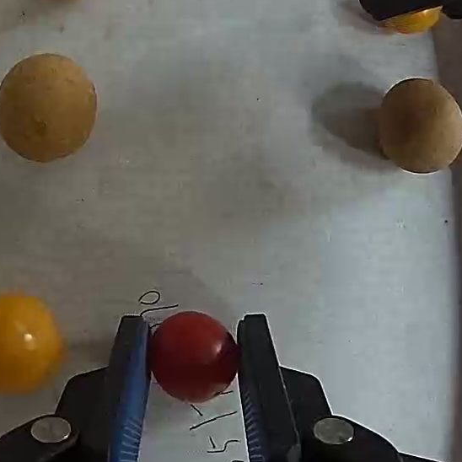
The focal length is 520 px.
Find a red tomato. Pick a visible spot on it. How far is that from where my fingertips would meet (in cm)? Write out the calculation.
Where the fingertips would meet: pixel (193, 332), depth ~ 13.1 cm
Red tomato: pixel (191, 353), depth ~ 11.3 cm
Ahead = object depth - fingertip depth = 11.3 - 13.1 = -1.8 cm
Right of the fingertips ~ 0.0 cm
Down from the fingertips ~ 0.0 cm
Total distance = sqrt(ahead**2 + right**2 + down**2) = sqrt((-1.8)**2 + 0.0**2 + 0.0**2) = 1.8 cm
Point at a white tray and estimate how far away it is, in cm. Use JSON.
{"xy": [229, 186], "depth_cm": 13.8}
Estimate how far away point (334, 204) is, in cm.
13.9
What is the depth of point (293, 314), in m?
0.133
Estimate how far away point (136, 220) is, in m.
0.136
